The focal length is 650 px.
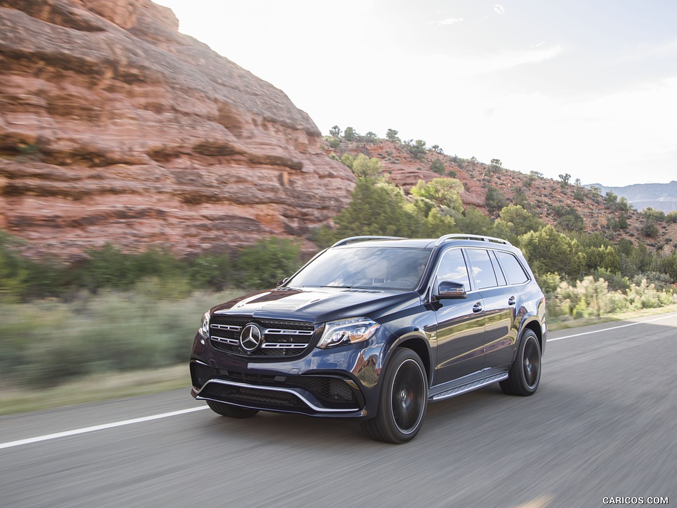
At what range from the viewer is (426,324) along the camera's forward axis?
5562 mm

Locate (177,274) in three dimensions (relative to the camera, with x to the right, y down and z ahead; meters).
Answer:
(-5.45, 0.68, 22.06)

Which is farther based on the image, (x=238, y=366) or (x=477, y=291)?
(x=477, y=291)

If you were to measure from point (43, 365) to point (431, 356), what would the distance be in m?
4.79

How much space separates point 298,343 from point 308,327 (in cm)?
14

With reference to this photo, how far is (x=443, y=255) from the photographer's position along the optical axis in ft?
20.9

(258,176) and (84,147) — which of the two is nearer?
(84,147)

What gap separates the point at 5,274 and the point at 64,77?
12.6 meters

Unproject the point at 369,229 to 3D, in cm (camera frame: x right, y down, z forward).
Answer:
(150, -119, 3122)

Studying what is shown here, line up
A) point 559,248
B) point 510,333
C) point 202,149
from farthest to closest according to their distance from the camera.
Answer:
point 559,248 → point 202,149 → point 510,333

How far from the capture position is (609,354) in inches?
454

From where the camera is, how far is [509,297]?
23.9 ft

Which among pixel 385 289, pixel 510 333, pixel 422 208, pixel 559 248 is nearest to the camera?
pixel 385 289

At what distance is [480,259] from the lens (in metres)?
7.14

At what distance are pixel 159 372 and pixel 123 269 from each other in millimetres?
14320

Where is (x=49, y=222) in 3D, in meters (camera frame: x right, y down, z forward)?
(-10.72, -1.16, 24.16)

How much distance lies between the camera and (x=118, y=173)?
2705 cm

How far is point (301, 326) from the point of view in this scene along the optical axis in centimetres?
491

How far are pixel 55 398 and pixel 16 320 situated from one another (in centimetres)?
225

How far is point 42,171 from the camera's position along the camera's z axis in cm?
2481

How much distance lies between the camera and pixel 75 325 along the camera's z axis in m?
8.91

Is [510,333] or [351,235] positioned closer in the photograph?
[510,333]

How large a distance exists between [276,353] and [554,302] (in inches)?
1072
